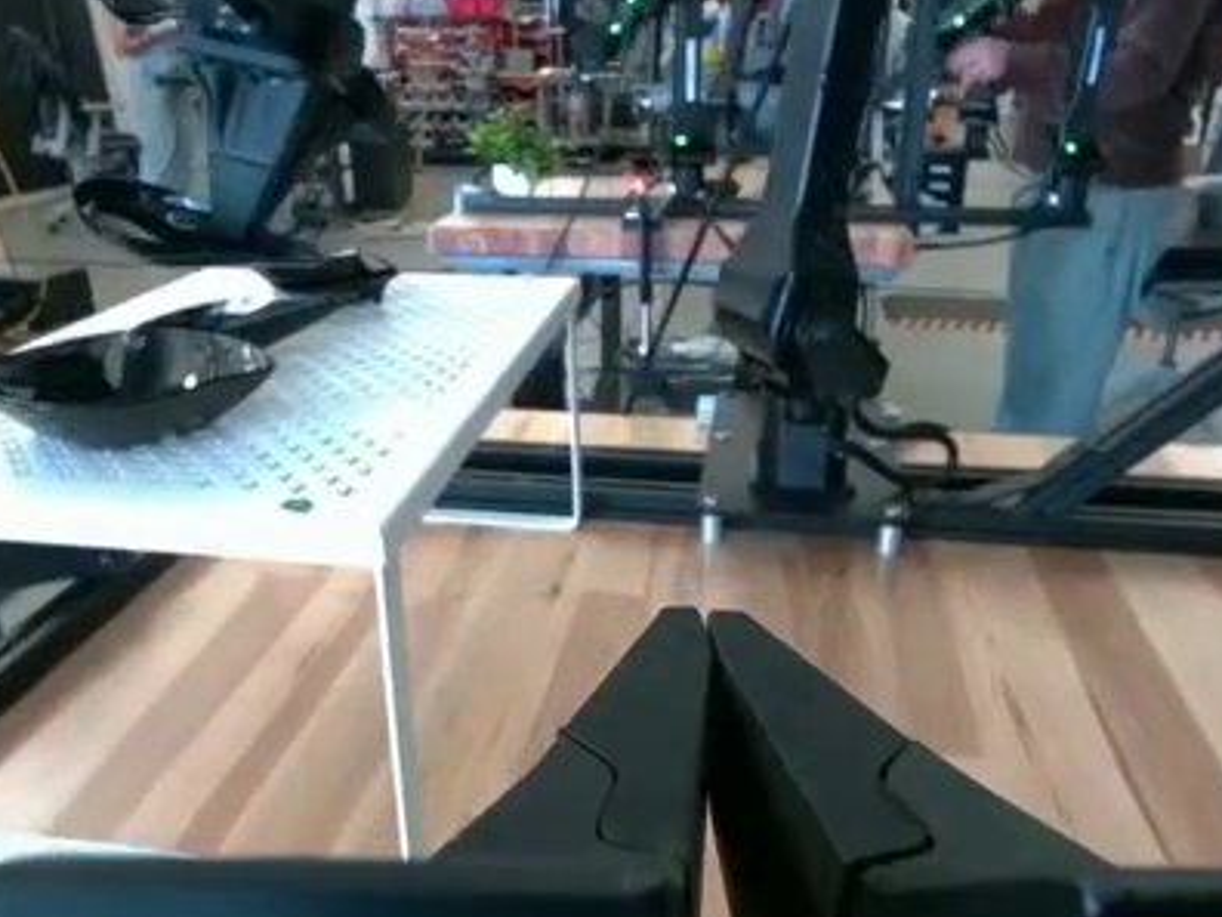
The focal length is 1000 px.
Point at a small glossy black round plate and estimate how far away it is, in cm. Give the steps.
Location: (171, 393)
Edges: (1, 410), (274, 362)
Size in pixels = sqrt((274 - 1)^2 + (410 - 362)^2) = 277 px
Physical size ≈ 9.0 cm
Depth = focal length * physical size / size in pixels = 1000 * 9.0 / 277 = 32.5 cm
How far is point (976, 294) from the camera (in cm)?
351.2
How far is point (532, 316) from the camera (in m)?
0.501
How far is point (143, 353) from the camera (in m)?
0.373
